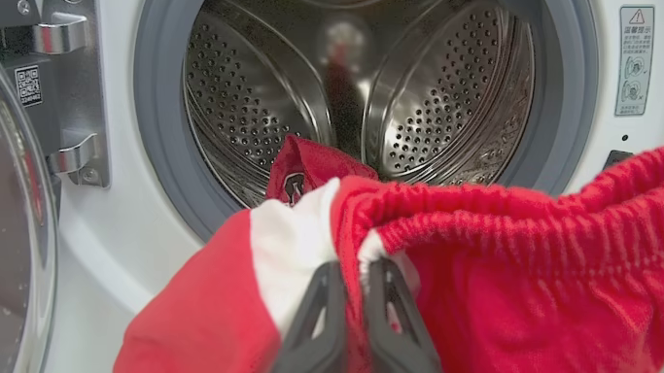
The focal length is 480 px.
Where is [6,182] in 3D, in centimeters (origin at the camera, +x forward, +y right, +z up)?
(17.3, -11.4, 0.1)

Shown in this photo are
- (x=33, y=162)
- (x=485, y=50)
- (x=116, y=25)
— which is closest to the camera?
(x=33, y=162)

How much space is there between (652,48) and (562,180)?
0.114 metres

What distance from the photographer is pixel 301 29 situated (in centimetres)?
61.8

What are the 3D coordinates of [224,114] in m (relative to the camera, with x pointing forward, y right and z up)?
(0.661, -0.146, 0.098)

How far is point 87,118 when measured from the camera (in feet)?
1.041

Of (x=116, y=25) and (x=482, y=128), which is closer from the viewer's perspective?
(x=116, y=25)

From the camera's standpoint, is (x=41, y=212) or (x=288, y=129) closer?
(x=41, y=212)

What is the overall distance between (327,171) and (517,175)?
0.612 feet

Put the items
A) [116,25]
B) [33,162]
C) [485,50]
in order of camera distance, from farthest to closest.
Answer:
[485,50] → [116,25] → [33,162]

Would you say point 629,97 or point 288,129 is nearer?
point 629,97

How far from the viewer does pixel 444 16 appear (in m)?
0.606

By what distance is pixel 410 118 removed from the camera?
0.686 m

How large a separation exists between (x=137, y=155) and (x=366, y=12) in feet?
1.213

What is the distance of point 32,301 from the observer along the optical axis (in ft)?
0.594

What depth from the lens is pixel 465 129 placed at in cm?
68.9

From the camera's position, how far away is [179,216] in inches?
14.27

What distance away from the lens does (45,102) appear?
0.882 ft

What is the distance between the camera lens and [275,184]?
49.3cm

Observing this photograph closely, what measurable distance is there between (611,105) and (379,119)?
0.370 meters

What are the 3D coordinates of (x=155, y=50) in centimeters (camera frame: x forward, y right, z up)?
(30.4, -10.9, 8.5)

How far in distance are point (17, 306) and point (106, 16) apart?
0.604 ft

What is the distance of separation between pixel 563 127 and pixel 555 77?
38 millimetres
